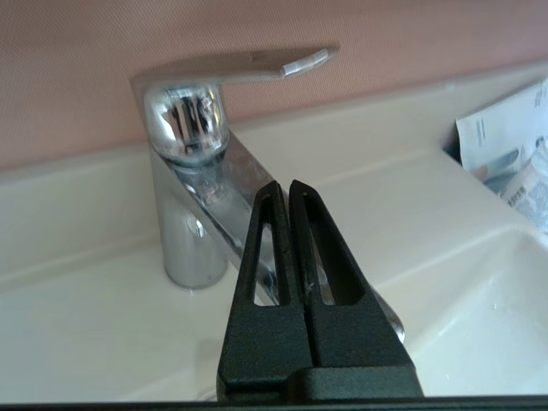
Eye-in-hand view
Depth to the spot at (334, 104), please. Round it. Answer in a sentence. In camera coordinates, the spot at (334, 104) has a depth of 32 centimetres.
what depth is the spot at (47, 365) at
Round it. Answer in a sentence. The image puts the spot at (47, 365) at a depth of 23 centimetres.
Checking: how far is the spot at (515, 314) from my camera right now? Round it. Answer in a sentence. The distance from the camera to the spot at (515, 314) is 35 centimetres.
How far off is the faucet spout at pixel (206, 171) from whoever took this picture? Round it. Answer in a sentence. The faucet spout at pixel (206, 171) appears at a camera distance of 19 centimetres.
